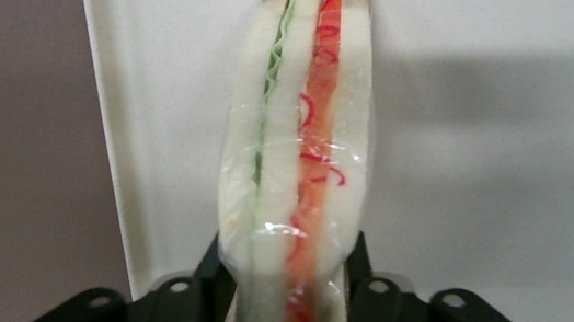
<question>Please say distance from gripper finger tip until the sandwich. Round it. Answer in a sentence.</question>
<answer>The fingertips are 4 centimeters from the sandwich.</answer>
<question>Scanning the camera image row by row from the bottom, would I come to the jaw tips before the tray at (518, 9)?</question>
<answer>Yes.</answer>
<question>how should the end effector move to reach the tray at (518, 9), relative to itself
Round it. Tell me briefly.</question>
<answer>Should be 9 centimeters right, 9 centimeters up and 3 centimeters forward.</answer>
